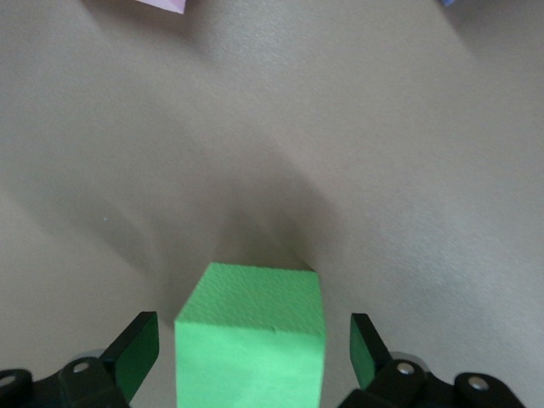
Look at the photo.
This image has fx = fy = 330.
What distance lies between the green block located at column 252, row 341 and the tips of the gripper? Round it. -> about 4 centimetres
